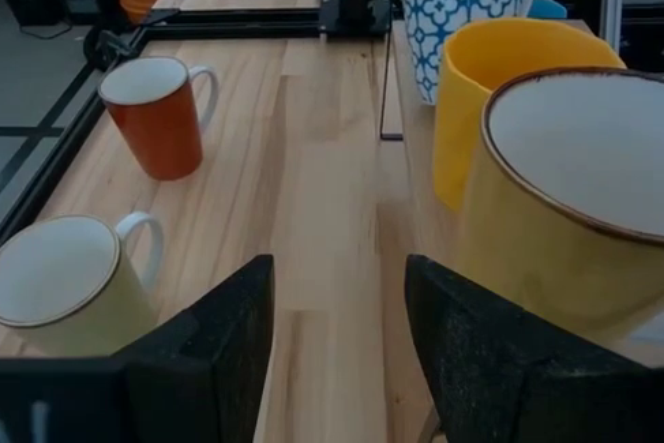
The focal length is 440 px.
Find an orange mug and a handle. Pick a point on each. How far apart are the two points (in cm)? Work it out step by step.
Orange mug: pixel (145, 90), depth ≈ 45.8 cm
Handle: pixel (127, 225), depth ≈ 35.2 cm
Difference in the image plane ≈ 13.7 cm
Depth difference = 45.8 - 35.2 = 10.6 cm
Straight-line distance = √(difference in the image plane² + depth difference²) = √(13.7² + 10.6²) = 17.3 cm
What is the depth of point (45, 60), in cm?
250.8
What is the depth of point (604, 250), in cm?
12.9
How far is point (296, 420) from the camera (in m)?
0.344
